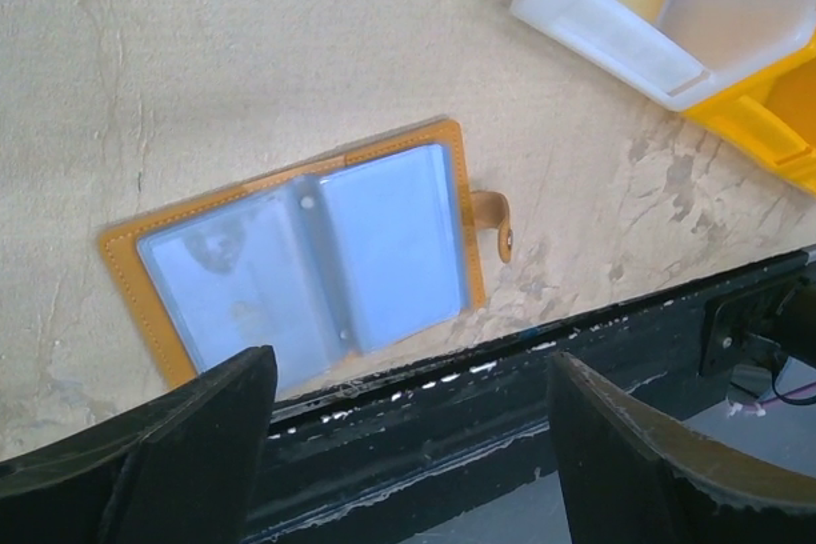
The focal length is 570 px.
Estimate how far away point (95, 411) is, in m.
0.239
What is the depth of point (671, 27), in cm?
30.0
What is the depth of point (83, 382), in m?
0.232
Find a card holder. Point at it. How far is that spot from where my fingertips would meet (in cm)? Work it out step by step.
Where the fingertips would meet: at (408, 360), depth ~ 14.8 cm
Card holder: at (315, 262), depth ~ 25.3 cm
Ahead = object depth - fingertip depth = 25.3 - 14.8 = 10.5 cm
Right of the fingertips ~ -4.7 cm
Down from the fingertips ~ -2.6 cm
Distance = sqrt(ahead**2 + right**2 + down**2) = sqrt(10.5**2 + (-4.7)**2 + (-2.6)**2) = 11.8 cm
